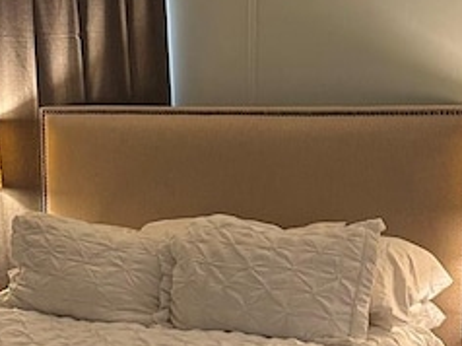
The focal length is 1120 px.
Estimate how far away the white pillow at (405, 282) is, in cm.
352.9
